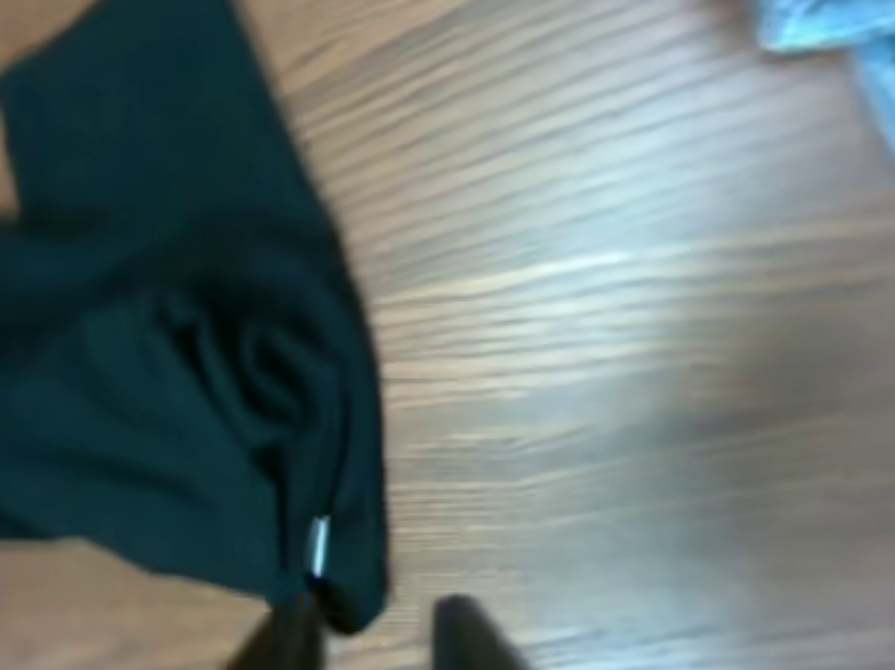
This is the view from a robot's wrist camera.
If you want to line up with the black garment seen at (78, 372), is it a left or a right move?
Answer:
Left!
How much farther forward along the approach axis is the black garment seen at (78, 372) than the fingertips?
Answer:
Around 0.300 m forward.
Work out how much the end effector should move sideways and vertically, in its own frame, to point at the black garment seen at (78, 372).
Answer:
You'd move 0.160 m left and 0.113 m down.
